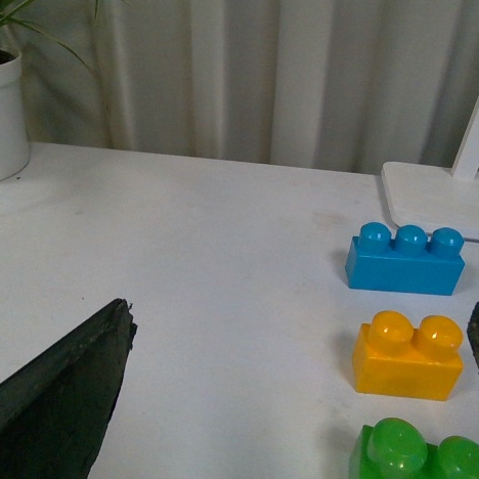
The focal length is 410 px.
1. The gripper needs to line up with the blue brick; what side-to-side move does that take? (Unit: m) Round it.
0.12 m right
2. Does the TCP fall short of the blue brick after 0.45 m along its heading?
no
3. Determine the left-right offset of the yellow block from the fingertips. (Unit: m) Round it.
0.08 m right
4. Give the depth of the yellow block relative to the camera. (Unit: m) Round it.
0.27 m
